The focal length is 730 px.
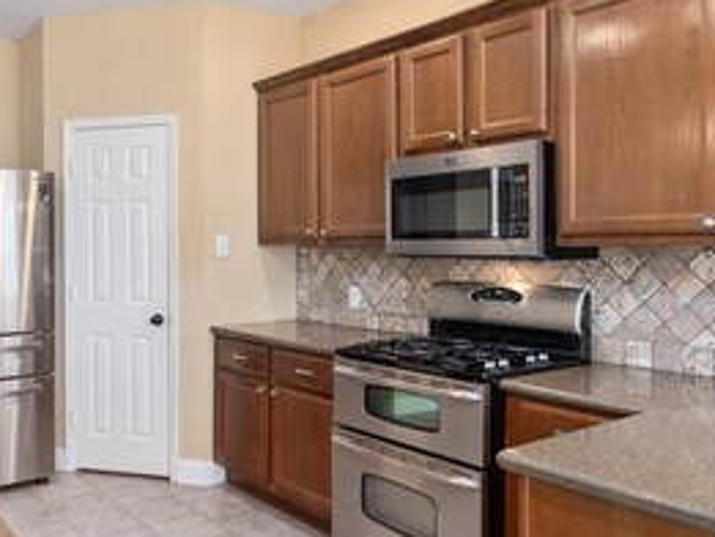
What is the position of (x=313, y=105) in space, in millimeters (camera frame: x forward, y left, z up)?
(3771, 247, 842)

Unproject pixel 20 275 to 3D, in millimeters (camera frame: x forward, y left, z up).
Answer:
(3863, 1885, -38)

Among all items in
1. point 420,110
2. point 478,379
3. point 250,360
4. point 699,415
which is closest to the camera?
point 699,415

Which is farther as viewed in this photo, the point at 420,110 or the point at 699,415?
the point at 420,110

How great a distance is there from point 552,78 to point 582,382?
106 cm

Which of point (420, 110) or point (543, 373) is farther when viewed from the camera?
point (420, 110)

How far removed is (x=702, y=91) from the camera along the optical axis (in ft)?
7.68

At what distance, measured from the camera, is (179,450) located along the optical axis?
4.08 metres

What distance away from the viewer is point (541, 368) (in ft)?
9.05

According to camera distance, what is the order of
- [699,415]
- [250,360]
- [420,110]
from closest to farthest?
[699,415] < [420,110] < [250,360]

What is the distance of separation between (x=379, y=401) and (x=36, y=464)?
2174 mm

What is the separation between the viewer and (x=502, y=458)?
1.67m

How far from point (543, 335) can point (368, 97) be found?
52.6 inches

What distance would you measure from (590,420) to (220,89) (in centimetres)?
276

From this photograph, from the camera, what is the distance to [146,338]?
411 cm

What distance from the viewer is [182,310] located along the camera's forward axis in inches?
160

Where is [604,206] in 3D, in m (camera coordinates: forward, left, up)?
(2.59, -0.80, 0.21)

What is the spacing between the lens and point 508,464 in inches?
66.0

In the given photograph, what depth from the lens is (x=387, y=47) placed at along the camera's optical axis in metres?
3.35

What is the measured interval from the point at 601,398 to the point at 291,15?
10.1ft

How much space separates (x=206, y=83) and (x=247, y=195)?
2.24 ft

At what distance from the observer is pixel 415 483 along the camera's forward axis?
2.76 m

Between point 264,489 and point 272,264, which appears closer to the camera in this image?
point 264,489
